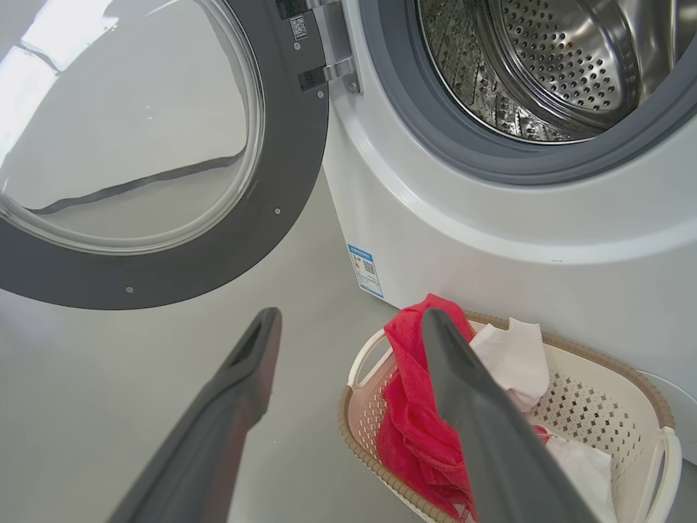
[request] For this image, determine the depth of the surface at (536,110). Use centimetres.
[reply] 59 centimetres.
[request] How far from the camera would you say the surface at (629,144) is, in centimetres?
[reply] 26 centimetres.
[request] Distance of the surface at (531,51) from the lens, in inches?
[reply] 22 inches.
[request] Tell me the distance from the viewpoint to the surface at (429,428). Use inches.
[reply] 15 inches.
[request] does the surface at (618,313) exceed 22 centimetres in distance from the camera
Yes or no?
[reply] Yes.
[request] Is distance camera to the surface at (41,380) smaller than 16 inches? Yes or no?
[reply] No.
